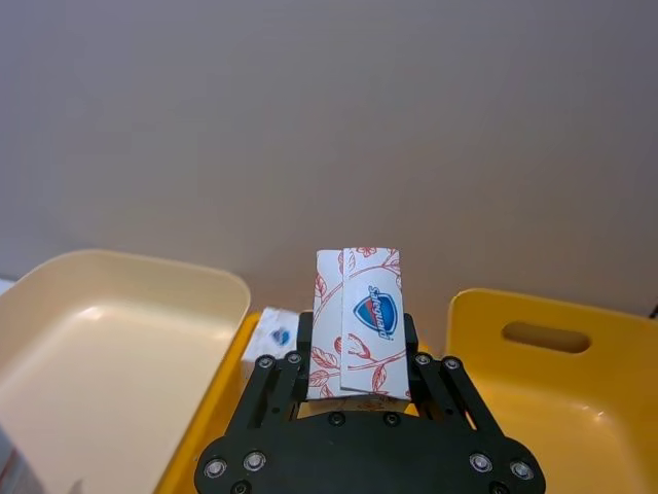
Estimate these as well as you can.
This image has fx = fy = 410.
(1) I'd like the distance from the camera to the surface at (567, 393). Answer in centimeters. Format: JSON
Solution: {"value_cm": 41.4}
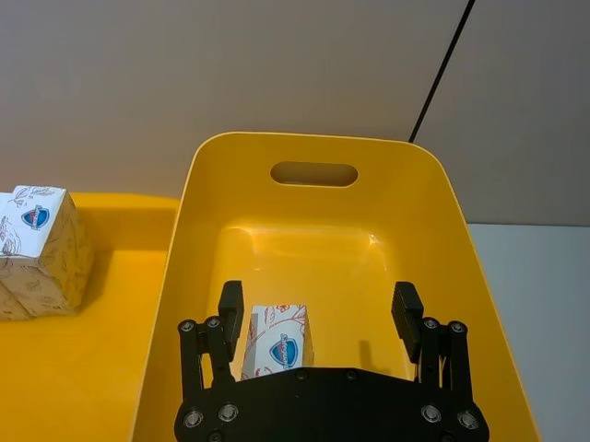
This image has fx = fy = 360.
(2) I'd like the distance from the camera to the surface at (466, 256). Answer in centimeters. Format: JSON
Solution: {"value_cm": 25.7}
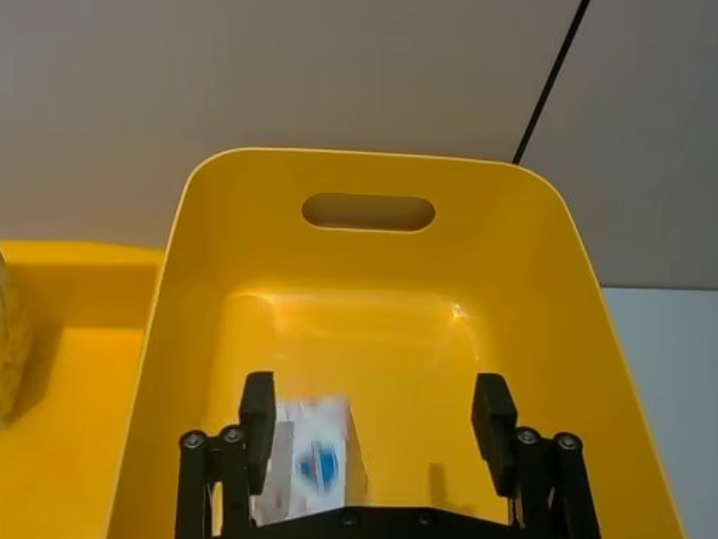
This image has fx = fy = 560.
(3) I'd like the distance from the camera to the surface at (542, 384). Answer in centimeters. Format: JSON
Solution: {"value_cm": 31.0}
